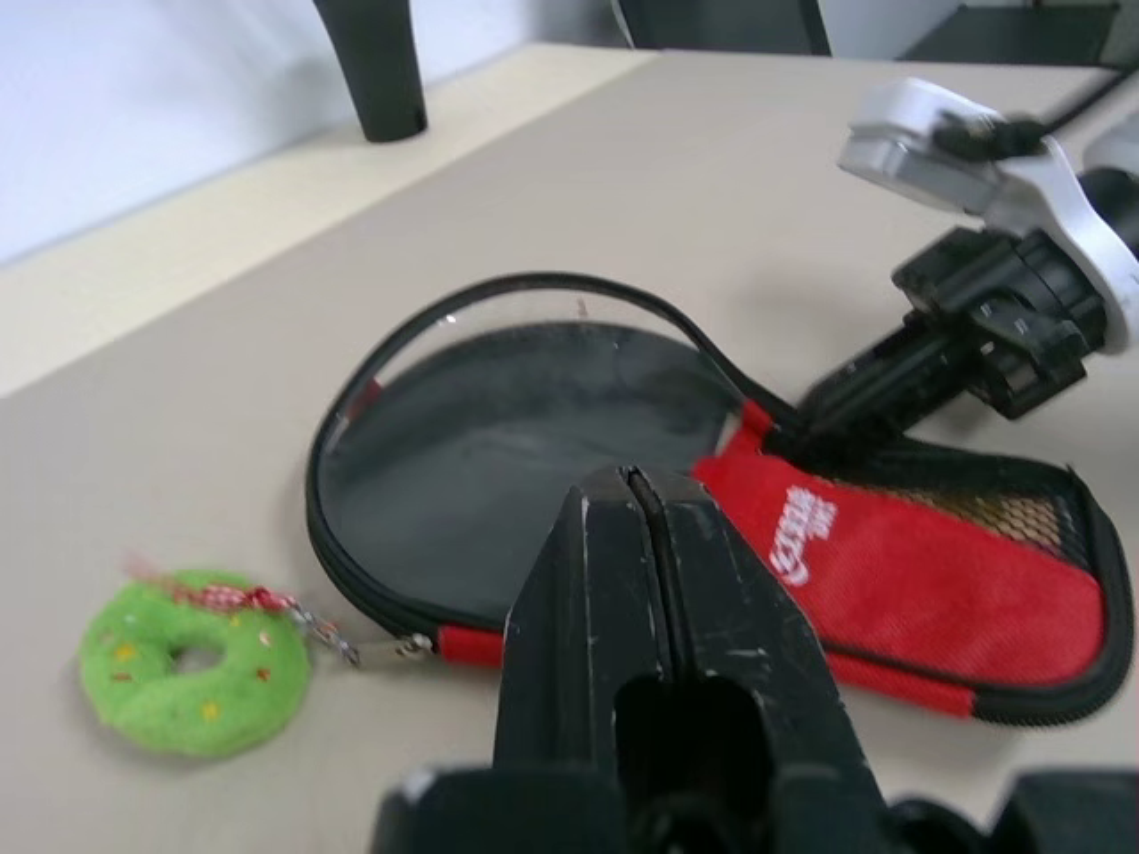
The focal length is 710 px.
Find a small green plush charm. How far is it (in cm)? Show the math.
Position in the image: (219, 710)
Edges: (80, 662), (308, 662)
Span in the image = 308 - 80 = 228 px
Physical span ≈ 6.7 cm
Distance from the camera = focal length * physical span / span in the image = 710 * 6.7 / 228 = 20.9 cm
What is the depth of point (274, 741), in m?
0.21
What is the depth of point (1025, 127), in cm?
20.4
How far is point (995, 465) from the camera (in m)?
0.24
